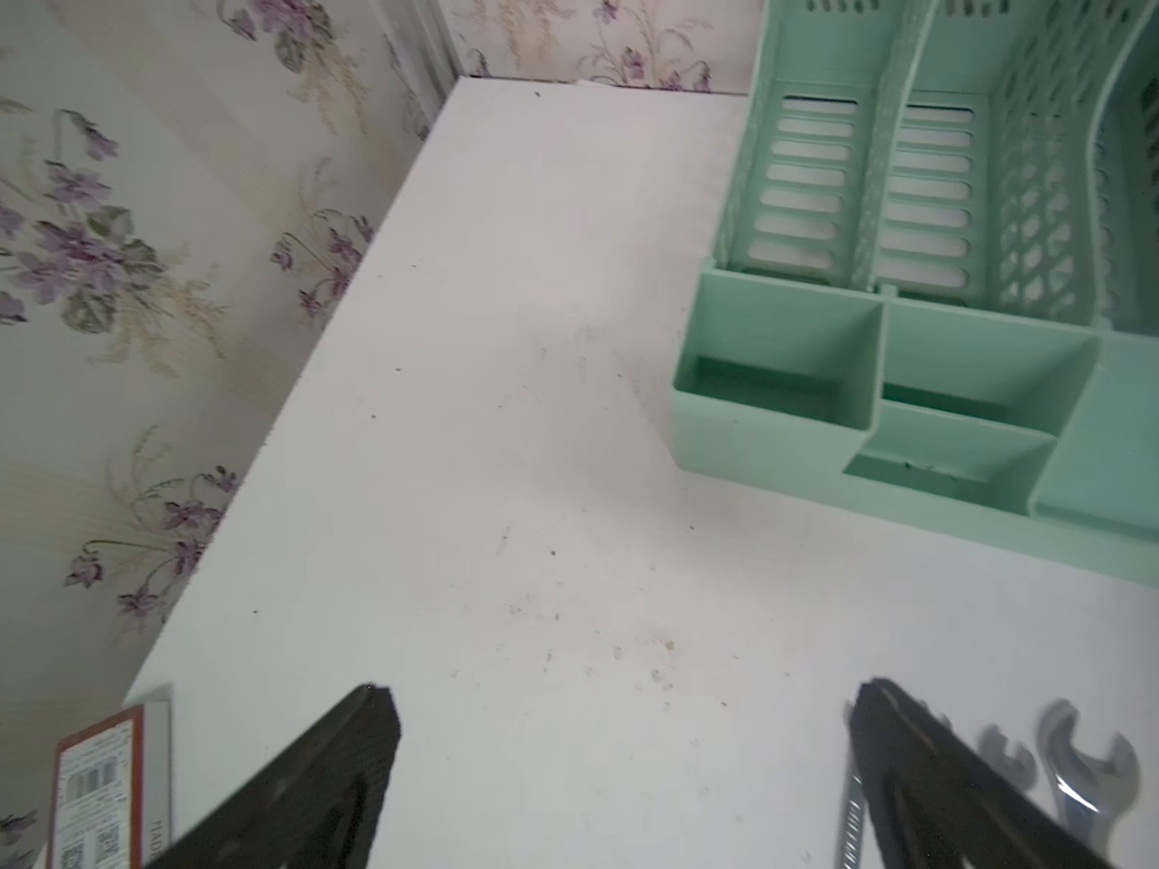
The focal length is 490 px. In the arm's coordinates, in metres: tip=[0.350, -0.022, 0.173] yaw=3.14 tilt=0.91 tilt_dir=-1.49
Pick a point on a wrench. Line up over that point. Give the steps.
Wrench: at (1094, 786)
Where the gripper would land: (667, 682)
Error right in the image ~ 0.181 m
Error up in the image ~ -0.039 m
Image right, in the arm's axes = (cos(yaw), sin(yaw)) = (cos(3.14), sin(3.14)) = (-1.000, 0.002)
Image up, in the arm's axes = (-sin(yaw), cos(yaw)) = (-0.002, -1.000)
Move = error right * image right + error up * image up = 0.181 * (-1.000, 0.002) + (-0.039) * (-0.002, -1.000) = (-0.181, 0.039) m
Goal = tip + move = (0.350, -0.022) + (-0.181, 0.039) = (0.169, 0.017) m
Distance to move = sqrt((-0.181)**2 + 0.039**2) = 0.185 m
Already lined up (within 0.02 m)? 0.185 >= 0.02, so no
